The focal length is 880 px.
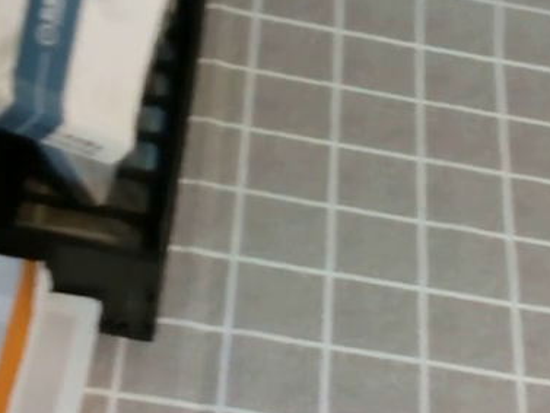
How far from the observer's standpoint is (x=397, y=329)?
441 millimetres

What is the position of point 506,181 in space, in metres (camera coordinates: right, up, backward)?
(0.129, 0.014, -0.498)

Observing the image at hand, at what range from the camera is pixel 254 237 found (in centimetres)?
45.0

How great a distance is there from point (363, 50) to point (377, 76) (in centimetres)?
1.9

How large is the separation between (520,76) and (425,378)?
0.677ft

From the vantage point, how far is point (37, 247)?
330 mm

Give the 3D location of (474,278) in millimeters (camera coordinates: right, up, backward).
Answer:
(104, -37, -463)

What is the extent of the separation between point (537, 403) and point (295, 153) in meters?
0.18

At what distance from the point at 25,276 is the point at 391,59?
278mm

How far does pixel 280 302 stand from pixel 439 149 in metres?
0.14

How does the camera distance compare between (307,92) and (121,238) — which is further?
(307,92)

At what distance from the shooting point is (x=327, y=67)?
512 millimetres

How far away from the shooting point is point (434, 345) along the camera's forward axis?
0.44m

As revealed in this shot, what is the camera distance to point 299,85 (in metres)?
0.50

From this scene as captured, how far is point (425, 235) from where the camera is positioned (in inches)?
18.51

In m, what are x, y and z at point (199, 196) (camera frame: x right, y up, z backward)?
(-0.039, 0.005, -0.455)

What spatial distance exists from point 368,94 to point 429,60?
0.05 m

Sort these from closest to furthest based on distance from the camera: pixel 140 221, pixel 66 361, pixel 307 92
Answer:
pixel 66 361 < pixel 140 221 < pixel 307 92

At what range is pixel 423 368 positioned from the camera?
0.43 meters

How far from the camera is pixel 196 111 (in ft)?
1.57

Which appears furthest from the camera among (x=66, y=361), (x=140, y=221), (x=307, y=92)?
(x=307, y=92)

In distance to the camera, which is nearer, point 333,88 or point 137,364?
point 137,364
